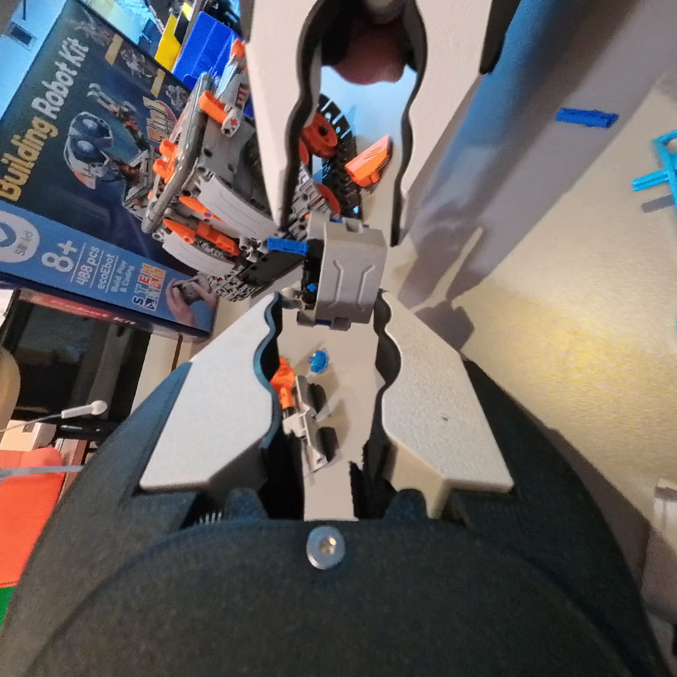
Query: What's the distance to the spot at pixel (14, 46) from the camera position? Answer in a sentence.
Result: The distance from the camera to the spot at pixel (14, 46) comes out to 4647 mm.
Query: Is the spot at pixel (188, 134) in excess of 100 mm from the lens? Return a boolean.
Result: true
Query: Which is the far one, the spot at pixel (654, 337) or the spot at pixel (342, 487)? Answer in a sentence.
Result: Measured from the camera, the farther of the spot at pixel (654, 337) and the spot at pixel (342, 487) is the spot at pixel (342, 487).
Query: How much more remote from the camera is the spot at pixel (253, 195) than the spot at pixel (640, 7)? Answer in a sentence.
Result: The spot at pixel (253, 195) is more remote from the camera than the spot at pixel (640, 7) by 82 mm.
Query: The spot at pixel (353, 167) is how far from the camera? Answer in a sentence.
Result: The photo places the spot at pixel (353, 167) at a depth of 229 mm.
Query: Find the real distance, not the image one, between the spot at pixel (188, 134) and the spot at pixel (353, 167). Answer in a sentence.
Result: The straight-line distance between the spot at pixel (188, 134) and the spot at pixel (353, 167) is 111 mm.
